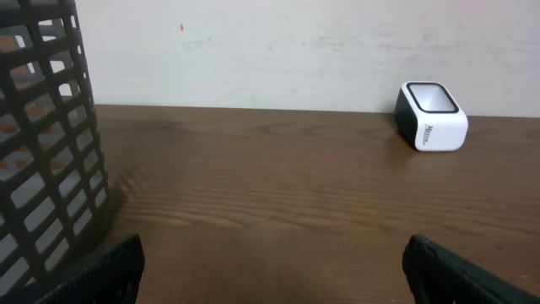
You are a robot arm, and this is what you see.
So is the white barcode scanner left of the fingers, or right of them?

Right

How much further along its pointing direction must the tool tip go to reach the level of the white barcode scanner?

Approximately 35.2 cm

